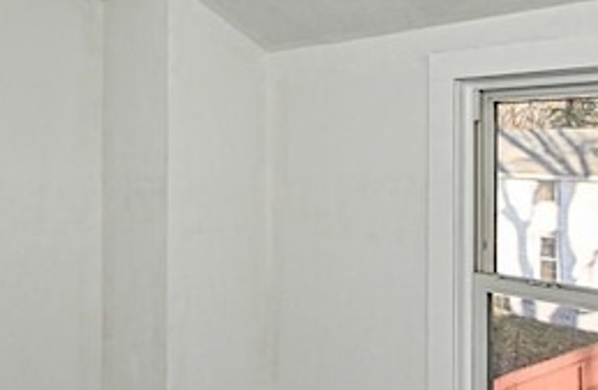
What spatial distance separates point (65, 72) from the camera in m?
2.81

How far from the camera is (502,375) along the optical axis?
2.50 meters

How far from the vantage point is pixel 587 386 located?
2.33 metres

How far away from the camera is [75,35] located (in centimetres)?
283

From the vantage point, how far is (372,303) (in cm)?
269

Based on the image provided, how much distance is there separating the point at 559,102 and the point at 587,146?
164 mm

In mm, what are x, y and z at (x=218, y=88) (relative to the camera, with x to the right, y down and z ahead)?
(-344, -441, 2783)

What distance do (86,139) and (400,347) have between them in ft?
5.05

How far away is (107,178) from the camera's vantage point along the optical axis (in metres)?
2.93

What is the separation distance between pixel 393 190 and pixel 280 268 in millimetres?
679

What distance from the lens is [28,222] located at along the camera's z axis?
2.74 meters

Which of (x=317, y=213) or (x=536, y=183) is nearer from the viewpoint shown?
(x=536, y=183)

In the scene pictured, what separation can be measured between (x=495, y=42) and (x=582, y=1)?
0.28 meters

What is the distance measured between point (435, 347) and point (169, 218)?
1056 millimetres

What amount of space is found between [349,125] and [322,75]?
0.25 metres

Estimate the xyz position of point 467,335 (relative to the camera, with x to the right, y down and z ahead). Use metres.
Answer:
(0.55, 0.47, 2.49)

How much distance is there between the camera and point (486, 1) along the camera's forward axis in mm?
2223

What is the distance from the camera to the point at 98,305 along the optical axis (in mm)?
2993

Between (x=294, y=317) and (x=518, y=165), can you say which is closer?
(x=518, y=165)

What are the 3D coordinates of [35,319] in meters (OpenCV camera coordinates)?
(-1.12, 0.53, 2.79)

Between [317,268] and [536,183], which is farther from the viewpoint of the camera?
[317,268]
